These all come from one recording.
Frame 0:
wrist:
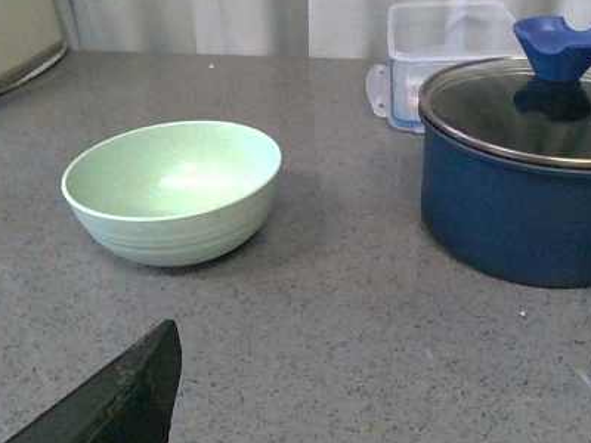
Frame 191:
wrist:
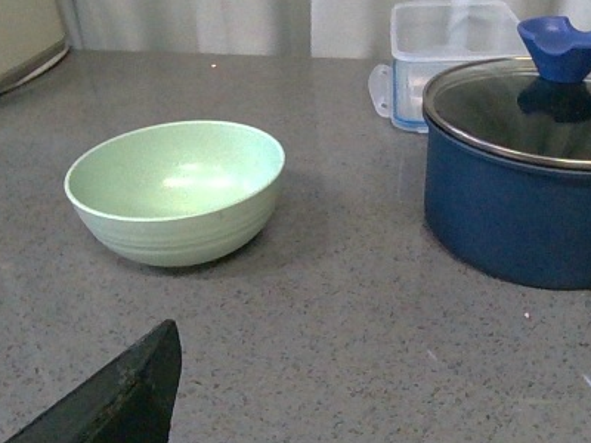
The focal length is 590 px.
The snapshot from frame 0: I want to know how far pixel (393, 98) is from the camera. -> About 21.1in.
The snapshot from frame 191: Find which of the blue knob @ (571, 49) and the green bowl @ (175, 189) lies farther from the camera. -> The green bowl.
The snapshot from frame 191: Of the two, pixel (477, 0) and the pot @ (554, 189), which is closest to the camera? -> The pot @ (554, 189).
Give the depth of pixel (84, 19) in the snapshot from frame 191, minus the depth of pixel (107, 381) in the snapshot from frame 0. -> 27.4in.
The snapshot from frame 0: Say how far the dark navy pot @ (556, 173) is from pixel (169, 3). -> About 24.1in.
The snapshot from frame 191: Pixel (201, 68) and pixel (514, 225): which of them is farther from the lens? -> Pixel (201, 68).
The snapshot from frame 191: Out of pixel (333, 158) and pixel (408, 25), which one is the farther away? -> Pixel (408, 25).
